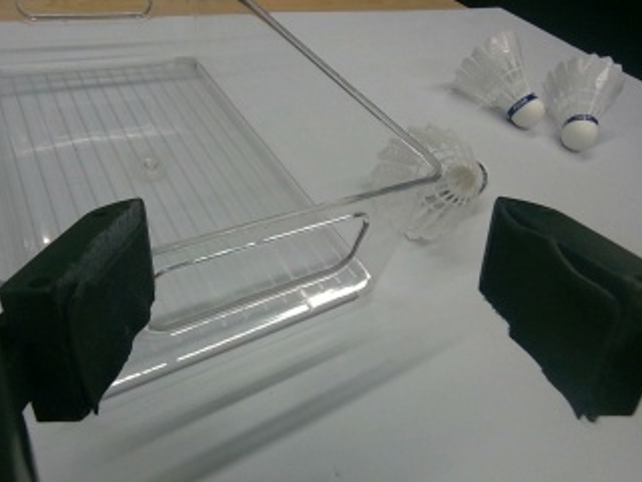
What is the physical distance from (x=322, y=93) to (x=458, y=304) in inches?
5.15

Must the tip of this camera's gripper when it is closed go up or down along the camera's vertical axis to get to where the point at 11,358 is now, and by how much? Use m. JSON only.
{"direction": "down", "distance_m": 0.022}

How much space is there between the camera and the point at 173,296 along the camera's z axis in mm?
193

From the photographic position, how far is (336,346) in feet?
0.648

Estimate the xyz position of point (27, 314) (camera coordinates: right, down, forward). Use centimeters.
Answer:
(-4.5, 1.1, 6.3)

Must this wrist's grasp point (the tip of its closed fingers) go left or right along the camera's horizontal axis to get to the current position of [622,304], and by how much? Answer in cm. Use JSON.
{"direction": "right", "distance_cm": 5.0}

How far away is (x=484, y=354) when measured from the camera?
215mm

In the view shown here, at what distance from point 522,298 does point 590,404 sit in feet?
0.070

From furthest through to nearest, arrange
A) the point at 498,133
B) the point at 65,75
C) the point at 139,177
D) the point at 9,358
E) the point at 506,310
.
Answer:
1. the point at 498,133
2. the point at 65,75
3. the point at 139,177
4. the point at 506,310
5. the point at 9,358

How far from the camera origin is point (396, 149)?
19.2 centimetres

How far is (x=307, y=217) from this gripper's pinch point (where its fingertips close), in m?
0.036

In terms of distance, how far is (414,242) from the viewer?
260 millimetres

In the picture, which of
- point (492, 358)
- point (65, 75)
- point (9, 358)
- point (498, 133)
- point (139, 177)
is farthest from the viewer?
point (498, 133)

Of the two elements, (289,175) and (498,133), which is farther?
(498,133)

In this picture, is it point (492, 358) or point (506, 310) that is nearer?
point (506, 310)

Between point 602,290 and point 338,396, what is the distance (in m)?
0.127

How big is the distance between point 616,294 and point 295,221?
0.090 m

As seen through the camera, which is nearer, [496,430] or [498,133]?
[496,430]

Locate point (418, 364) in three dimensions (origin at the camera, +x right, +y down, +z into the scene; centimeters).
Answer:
(4.4, 5.6, 20.2)

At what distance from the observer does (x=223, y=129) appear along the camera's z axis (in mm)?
291

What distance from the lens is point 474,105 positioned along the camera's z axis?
1.361ft

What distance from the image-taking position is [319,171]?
0.936 ft

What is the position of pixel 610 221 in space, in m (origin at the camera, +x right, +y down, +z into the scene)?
(0.207, -0.014, 0.326)

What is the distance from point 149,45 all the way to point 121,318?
34.2 cm

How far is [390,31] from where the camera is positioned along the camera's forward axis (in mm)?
510

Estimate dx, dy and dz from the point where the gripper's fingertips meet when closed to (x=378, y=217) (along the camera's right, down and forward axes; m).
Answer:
(0.025, -0.004, 0.063)

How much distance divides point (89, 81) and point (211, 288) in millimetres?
200
